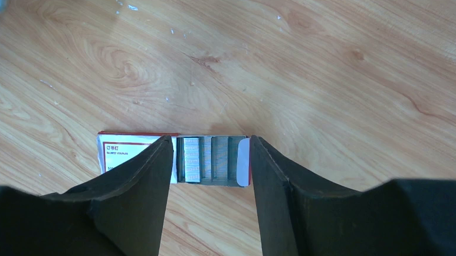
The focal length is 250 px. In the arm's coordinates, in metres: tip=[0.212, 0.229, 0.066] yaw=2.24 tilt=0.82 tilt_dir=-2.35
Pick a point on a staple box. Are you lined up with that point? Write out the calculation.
Staple box: at (118, 150)
Going straight down, the gripper lands at: (220, 130)
Gap right in the picture ≈ -0.083 m
Gap up in the picture ≈ -0.015 m
Picture right, in the arm's axes = (cos(yaw), sin(yaw)) = (cos(2.24), sin(2.24)) = (-0.620, 0.784)
Picture up, in the arm's axes = (-sin(yaw), cos(yaw)) = (-0.784, -0.620)
Move = gap right × picture right + gap up × picture up = -0.083 × (-0.620, 0.784) + (-0.015) × (-0.784, -0.620) = (0.063, -0.056) m
New position = tip + move = (0.212, 0.229) + (0.063, -0.056) = (0.275, 0.173) m
Length of the move = √(0.063² + (-0.056)²) = 0.084 m
Lined up (within 0.02 m)? 0.084 ≥ 0.02, so no
